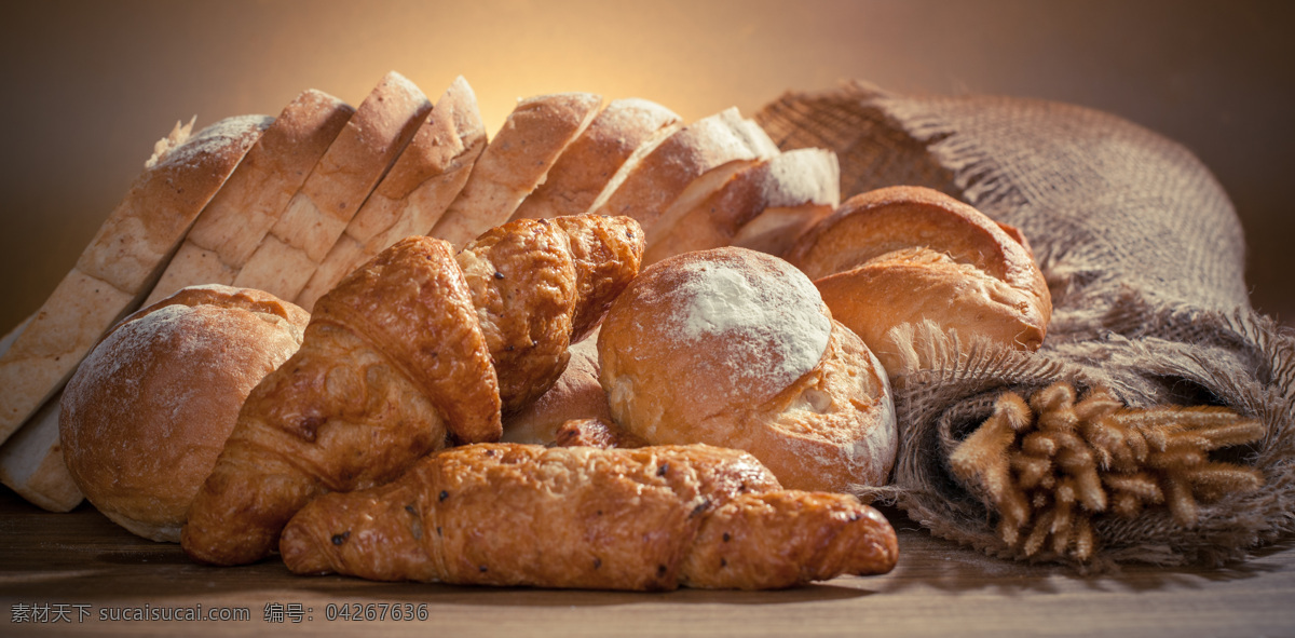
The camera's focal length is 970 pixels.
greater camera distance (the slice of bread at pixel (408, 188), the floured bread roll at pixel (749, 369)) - The slice of bread
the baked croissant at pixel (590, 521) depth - 23.2 centimetres
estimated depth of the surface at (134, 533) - 30.2 centimetres
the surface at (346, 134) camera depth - 35.3 centimetres
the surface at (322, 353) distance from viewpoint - 25.8 centimetres
